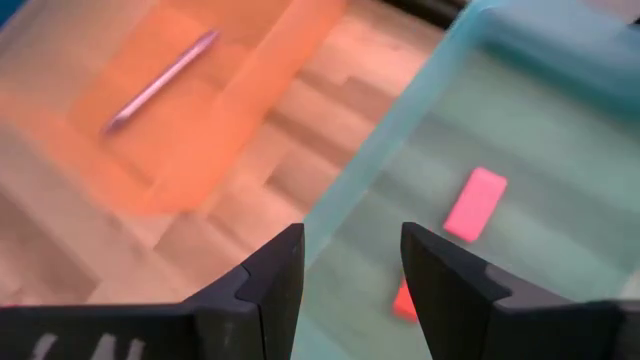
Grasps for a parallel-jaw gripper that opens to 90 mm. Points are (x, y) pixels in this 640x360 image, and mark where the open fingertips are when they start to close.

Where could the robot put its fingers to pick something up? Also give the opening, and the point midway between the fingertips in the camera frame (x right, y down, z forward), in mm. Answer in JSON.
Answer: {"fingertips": [[444, 188], [504, 221]], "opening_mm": 45, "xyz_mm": [103, 17, 227]}

